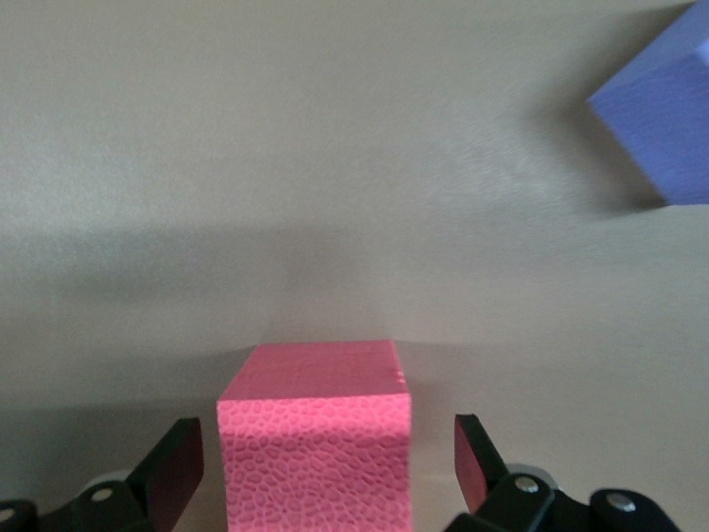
Question: Give the range difference of the point at (72,126) relative to the pink cube @ (315,438).
Answer: Depth difference is 0.049 meters.

Question: Give the range difference of the point at (84,380) relative to the point at (367,484).
Answer: Depth difference is 0.060 meters.

Question: Based on this photo, what's the distance between the point at (284,100) and the pink cube @ (315,438)?
Answer: ~0.132 meters

Question: Based on this photo, what's the distance between the point at (110,380) and the point at (84,380)?
Answer: I'd say 0.012 meters.

Question: does the point at (464,207) exceed 0.4 meters in distance from the camera
(Y/N)
Answer: N

Question: Guess how far the point at (110,380) is from the lens.
Answer: I'd estimate 0.191 meters.

